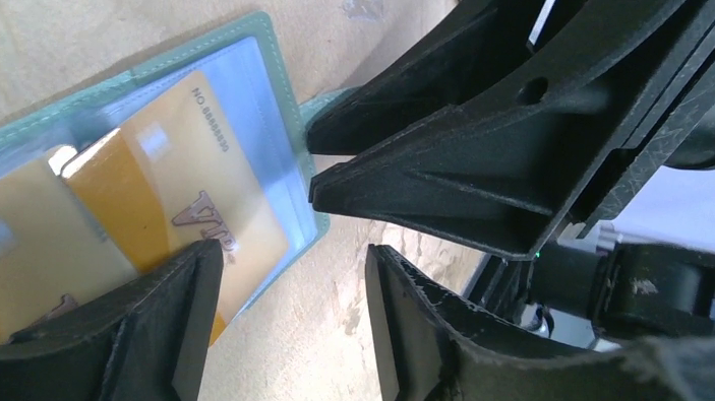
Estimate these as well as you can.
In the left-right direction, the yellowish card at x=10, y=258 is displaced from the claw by 70 millimetres to the left.
